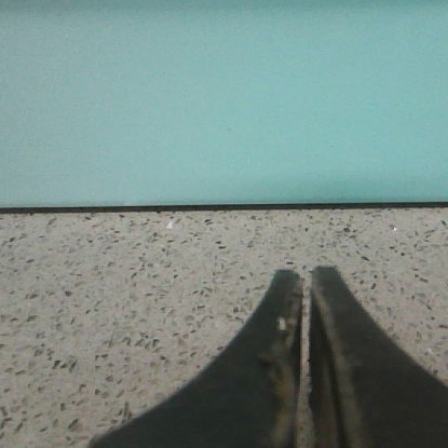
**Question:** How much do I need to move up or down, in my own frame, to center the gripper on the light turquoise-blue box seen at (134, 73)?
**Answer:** 1.7 in up

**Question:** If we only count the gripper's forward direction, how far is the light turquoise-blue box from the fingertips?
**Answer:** about 3.2 in

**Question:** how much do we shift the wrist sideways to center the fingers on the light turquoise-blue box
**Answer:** 2.1 in to the left

